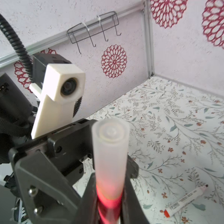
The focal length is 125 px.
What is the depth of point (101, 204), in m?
0.07
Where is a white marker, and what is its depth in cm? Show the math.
Location: (186, 200)
Endpoints: (164, 214), (206, 184)
Apparent span = √((206 - 164)² + (214 - 184)²) = 52 px
Real span ≈ 13.1 cm
Depth = focal length · real span / apparent span = 125 · 13.1 / 52 = 31.5 cm
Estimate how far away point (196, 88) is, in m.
0.61
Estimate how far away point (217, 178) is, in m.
0.33
